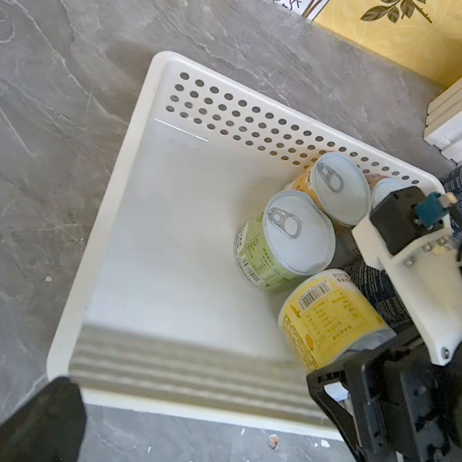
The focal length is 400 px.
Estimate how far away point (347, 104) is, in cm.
58.4
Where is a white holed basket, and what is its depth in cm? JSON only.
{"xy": [168, 341], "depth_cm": 32.4}
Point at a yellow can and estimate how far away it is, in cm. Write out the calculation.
Position in the image: (331, 323)
Edges: (289, 344), (366, 298)
Size in pixels = √((366 − 289)² + (344 − 298)²) = 90 px
Real size ≈ 7.2 cm
Depth = focal length × real size ÷ size in pixels = 400 × 7.2 ÷ 90 = 32.0 cm
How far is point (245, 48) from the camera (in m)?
0.529
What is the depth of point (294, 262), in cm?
34.3
